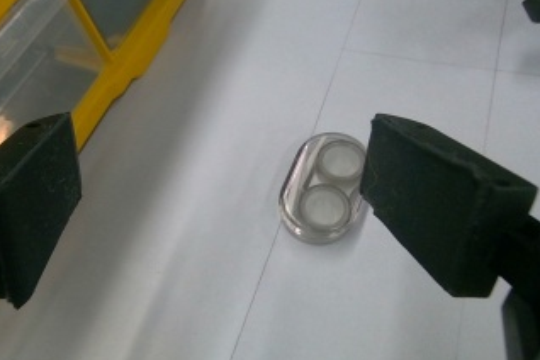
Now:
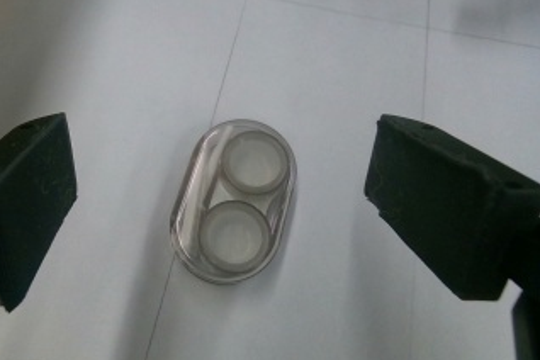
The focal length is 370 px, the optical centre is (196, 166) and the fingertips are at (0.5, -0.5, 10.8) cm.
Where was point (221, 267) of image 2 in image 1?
[314, 226]
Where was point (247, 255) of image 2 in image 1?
[332, 220]
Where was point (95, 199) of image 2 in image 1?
[226, 185]
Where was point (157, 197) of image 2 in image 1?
[269, 185]
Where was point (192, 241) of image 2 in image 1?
[294, 208]
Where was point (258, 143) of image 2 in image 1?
[345, 148]
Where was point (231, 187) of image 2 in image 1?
[323, 177]
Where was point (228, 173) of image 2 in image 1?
[322, 167]
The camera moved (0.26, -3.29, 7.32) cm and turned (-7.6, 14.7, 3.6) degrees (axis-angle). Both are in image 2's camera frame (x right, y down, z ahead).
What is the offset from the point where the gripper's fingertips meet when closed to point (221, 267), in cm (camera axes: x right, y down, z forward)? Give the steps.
In image 1: (314, 226)
Lens distortion: small
With the camera's turn undone = (314, 226) rotated by (7.6, -14.7, -3.6) degrees = (216, 170)
Disparity in y = 170 - 267 = -97 px
Pixels from centre = 170 - 166 = 4 px
Depth = (focal length × move down - pixels from centre × move ahead) / disparity = (370 × (-3.29) - 4 × 7.32) / (-97) = (-1217.3 - 29.28) / (-97) = -1246.58 / (-97) = 12.9 cm
Right of the camera = (x - centre x) × depth / focal length = (221 - 196) × 12.9 / 370 = 0.9 cm
Down from the camera = (y - centre y) × depth / focal length = (267 - 166) × 12.9 / 370 = 3.5 cm
From the fingertips = (right, down, depth) - fingertips = (0.9, 3.5, 12.9) - (0.5, -0.5, 10.8) = (0.4, 4.0, 2.1) cm
Between the fingers? no
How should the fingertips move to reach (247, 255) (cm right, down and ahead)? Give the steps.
In image 1: (332, 220)
Lens distortion: small
With the camera's turn undone = (332, 220) rotated by (7.6, -14.7, -3.6) degrees = (232, 163)
Disparity in y = 163 - 255 = -92 px
Pixels from centre = 163 - 166 = -3 px
Depth = (focal length × move down - pixels from centre × move ahead) / disparity = (370 × (-3.29) - (-3) × 7.32) / (-92) = (-1217.3 - (-21.96)) / (-92) = -1195.34 / (-92) = 13.0 cm
Right of the camera = (x - centre x) × depth / focal length = (247 - 196) × 13.0 / 370 = 1.8 cm
Down from the camera = (y - centre y) × depth / focal length = (255 - 166) × 13.0 / 370 = 3.1 cm
From the fingertips = (right, down, depth) - fingertips = (1.8, 3.1, 13.0) - (0.5, -0.5, 10.8) = (1.3, 3.6, 2.2) cm
Between the fingers? no
